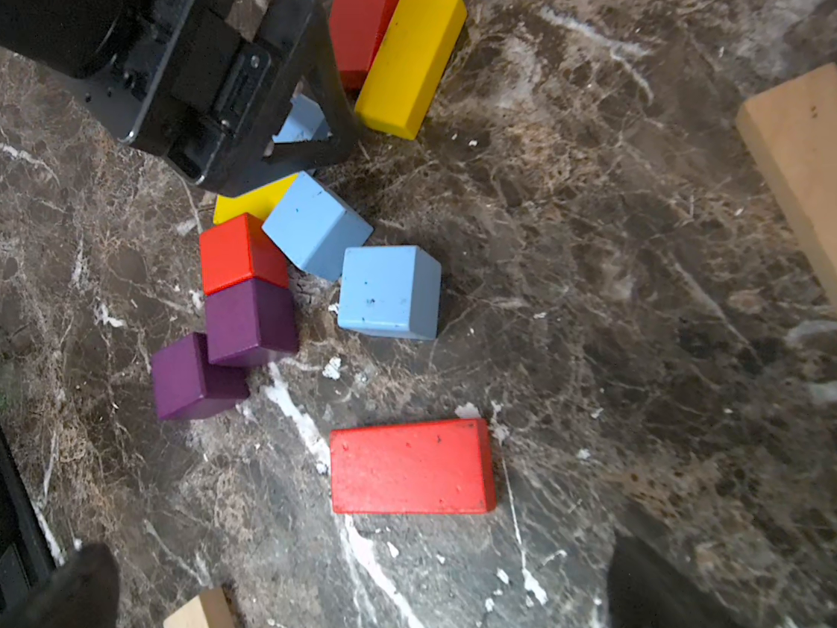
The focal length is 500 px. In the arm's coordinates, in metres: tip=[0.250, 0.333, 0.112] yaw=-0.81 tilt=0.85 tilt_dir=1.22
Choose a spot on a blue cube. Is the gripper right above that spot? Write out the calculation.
Blue cube: at (315, 220)
Where the gripper would land: (478, 510)
Gap right in the picture ≈ -0.057 m
Gap up in the picture ≈ 0.101 m
Picture right, in the arm's axes = (cos(yaw), sin(yaw)) = (cos(-0.81), sin(-0.81)) = (0.689, -0.724)
Picture up, in the arm's axes = (-sin(yaw), cos(yaw)) = (0.724, 0.689)
Move = gap right · picture right + gap up · picture up = -0.057 · (0.689, -0.724) + 0.101 · (0.724, 0.689) = (0.034, 0.111) m
Target = tip + move = (0.250, 0.333) + (0.034, 0.111) = (0.284, 0.444) m
Distance to move = √(0.034² + 0.111²) = 0.116 m
Lined up (within 0.02 m)? 0.116 ≥ 0.02, so no
